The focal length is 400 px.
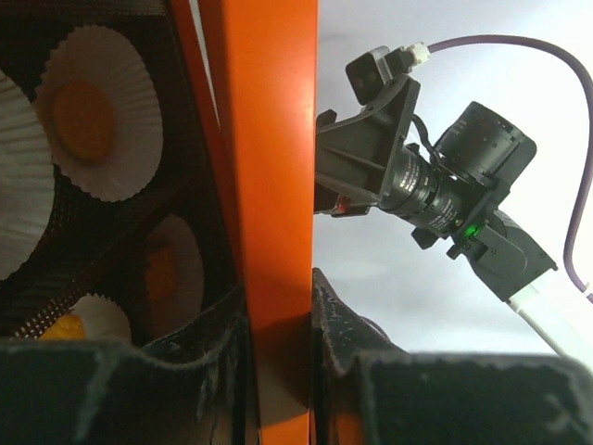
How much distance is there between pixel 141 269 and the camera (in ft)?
0.81

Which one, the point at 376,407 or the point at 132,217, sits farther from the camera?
the point at 132,217

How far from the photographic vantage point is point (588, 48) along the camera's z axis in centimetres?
51.3

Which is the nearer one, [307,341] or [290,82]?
[290,82]

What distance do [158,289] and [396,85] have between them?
0.23 meters

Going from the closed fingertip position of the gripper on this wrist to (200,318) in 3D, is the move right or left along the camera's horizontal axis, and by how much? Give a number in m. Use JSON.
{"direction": "left", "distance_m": 0.020}

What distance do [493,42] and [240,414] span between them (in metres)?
0.59

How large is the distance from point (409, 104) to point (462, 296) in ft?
1.67

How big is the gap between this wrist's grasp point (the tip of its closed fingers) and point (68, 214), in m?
0.12

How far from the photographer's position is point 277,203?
0.08m

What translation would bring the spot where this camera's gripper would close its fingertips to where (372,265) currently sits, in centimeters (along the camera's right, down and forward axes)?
(13.7, 5.8, 55.8)

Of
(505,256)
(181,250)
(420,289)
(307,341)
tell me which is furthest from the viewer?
(420,289)

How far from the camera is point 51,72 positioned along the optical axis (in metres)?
0.19

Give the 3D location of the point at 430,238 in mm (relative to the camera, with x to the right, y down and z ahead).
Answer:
(132, 16, 391)

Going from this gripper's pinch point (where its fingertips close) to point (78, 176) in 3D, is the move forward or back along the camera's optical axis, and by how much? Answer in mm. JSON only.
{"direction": "forward", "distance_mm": 57}

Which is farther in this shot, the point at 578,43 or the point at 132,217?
the point at 578,43

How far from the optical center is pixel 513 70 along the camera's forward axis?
539 mm

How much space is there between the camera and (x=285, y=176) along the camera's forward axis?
8.1cm

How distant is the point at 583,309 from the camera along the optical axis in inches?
14.32

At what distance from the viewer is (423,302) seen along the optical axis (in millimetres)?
723

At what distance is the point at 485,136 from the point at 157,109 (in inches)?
10.52

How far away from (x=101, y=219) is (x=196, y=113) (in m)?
0.10

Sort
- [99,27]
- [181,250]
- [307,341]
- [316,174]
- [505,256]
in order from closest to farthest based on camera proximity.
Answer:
[307,341] < [99,27] < [316,174] < [181,250] < [505,256]

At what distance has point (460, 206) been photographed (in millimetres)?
363

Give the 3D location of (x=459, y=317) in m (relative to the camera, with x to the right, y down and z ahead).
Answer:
(0.299, 0.174, 0.725)

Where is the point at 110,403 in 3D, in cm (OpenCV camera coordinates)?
(-1.7, 1.6, 3.6)

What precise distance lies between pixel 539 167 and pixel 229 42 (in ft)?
2.11
